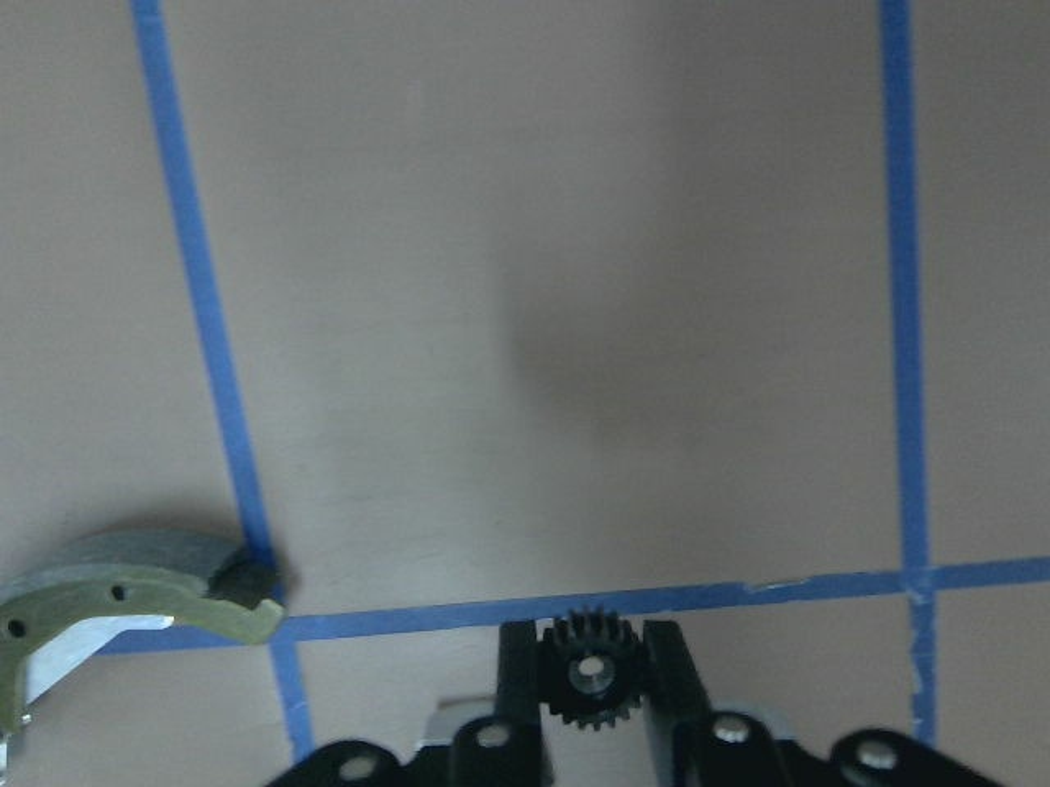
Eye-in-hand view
(1) Tell me how far into the scene the gear @ (593,659) sits, measured from the camera.
Solution: 14.5 centimetres
(2) Do you know how wide the gear @ (593,659) is?
Solution: 1.9 centimetres
